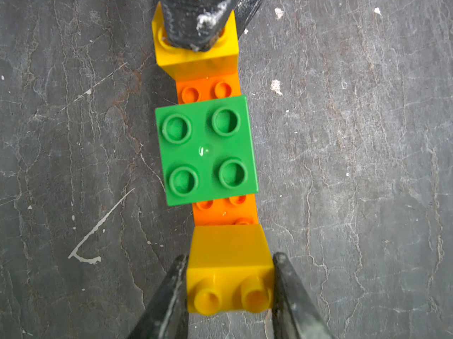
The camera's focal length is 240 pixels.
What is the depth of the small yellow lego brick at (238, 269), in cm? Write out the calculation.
Actual size ≈ 3.0 cm
Edge pixels: (187, 271), (274, 268)
Size in the image = sqrt((274 - 187)^2 + (271 - 268)^2) = 87 px
Distance from the camera = focal length * actual size / size in the image = 240 * 3.0 / 87 = 8.3 cm
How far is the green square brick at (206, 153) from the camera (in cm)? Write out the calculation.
Actual size ≈ 3.6 cm
Edge pixels: (200, 102), (213, 199)
Size in the image = sqrt((213 - 200)^2 + (199 - 102)^2) = 98 px
Distance from the camera = focal length * actual size / size in the image = 240 * 3.6 / 98 = 8.8 cm
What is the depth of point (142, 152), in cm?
17.7
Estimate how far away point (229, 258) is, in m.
0.086
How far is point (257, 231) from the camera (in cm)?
10.2
